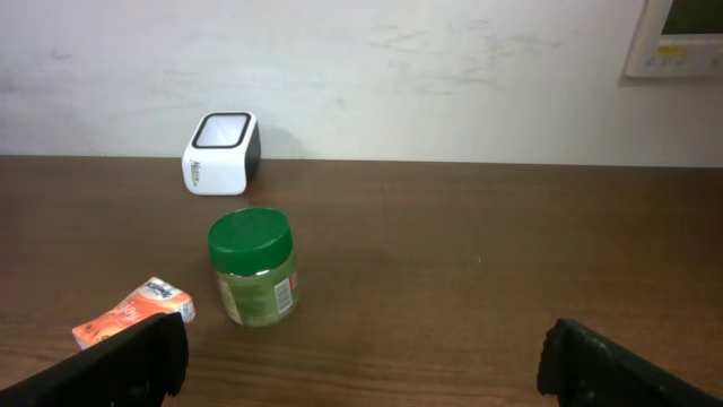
Would turning the camera right reduce the error in centring the jar?
No
In a selfie-style mirrored version of this photo, is the jar on the left side?
No
Does dragging the snack bag at 156,297 leftward take it away from the middle of the image?
Yes
